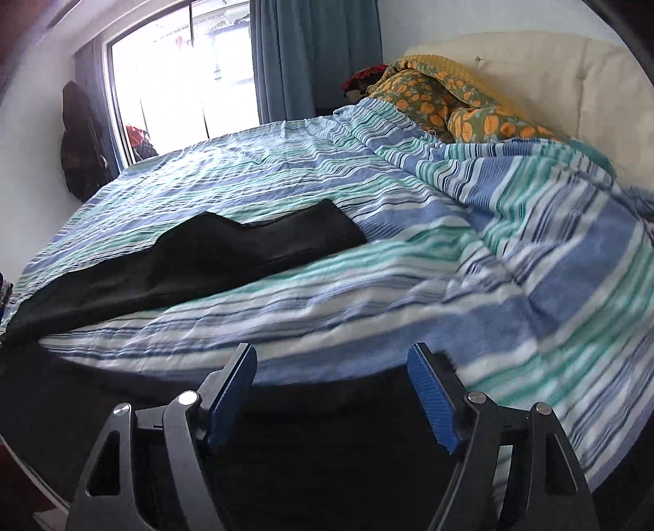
Report the depth value at point (260, 266).

0.294 m

Give the pixel coordinates of a striped cover.

(450, 266)

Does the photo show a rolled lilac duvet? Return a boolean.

false

